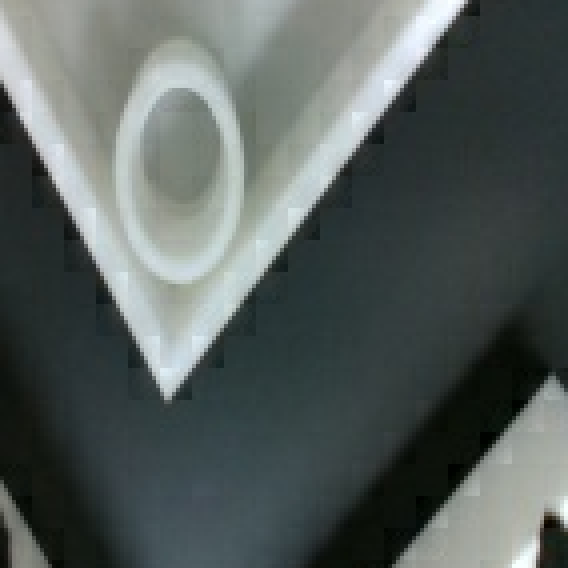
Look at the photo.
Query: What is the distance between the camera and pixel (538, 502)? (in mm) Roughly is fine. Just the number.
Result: 198
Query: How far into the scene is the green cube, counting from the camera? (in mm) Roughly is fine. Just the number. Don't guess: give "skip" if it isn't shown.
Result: skip
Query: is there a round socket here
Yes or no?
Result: Yes
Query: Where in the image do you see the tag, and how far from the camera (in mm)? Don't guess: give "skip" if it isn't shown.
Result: skip
